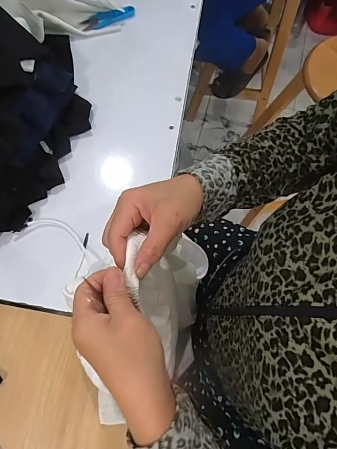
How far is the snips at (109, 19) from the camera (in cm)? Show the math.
Edges: (84, 24), (135, 11)
Physical size ≈ 10.8 cm
Apparent size = √((135 − 84)² + (24 − 11)²) = 53 px
Focal length ≈ 330 px
Depth = focal length × physical size ÷ apparent size = 330 × 10.8 ÷ 53 = 67.2 cm
